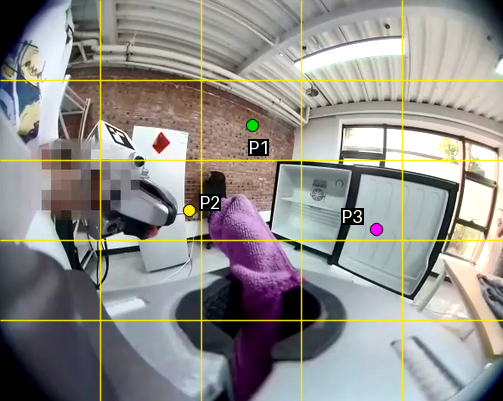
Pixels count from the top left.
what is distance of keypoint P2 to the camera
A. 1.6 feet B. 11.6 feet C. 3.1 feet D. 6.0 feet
D. 6.0 feet
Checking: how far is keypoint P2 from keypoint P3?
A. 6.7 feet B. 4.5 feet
A. 6.7 feet
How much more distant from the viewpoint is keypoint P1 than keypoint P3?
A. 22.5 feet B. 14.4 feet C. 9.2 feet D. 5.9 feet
D. 5.9 feet
